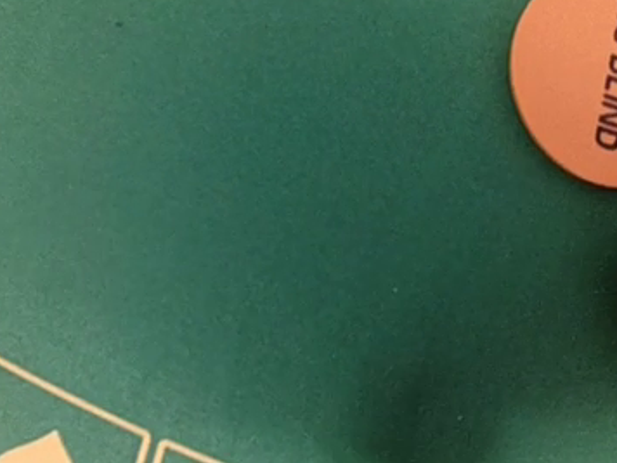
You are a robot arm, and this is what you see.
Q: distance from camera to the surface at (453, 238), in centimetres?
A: 11.4 centimetres
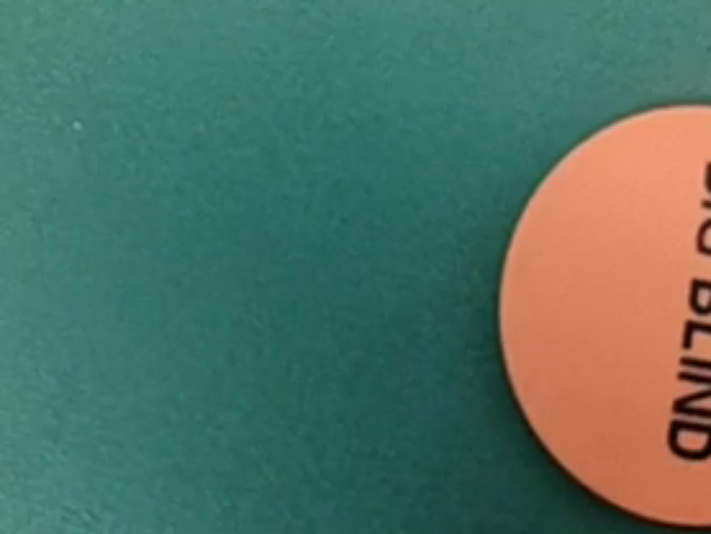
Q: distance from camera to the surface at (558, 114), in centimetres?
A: 10.0 centimetres
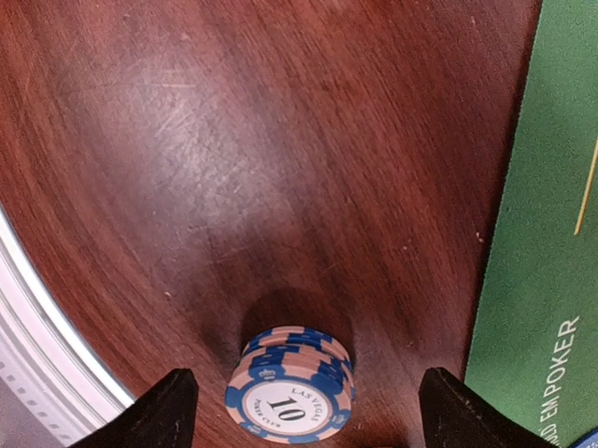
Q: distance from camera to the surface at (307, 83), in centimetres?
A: 7.8 centimetres
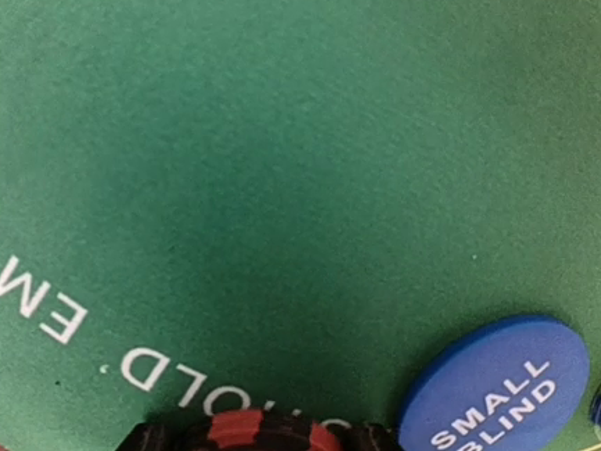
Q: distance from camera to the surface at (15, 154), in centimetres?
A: 6.9 centimetres
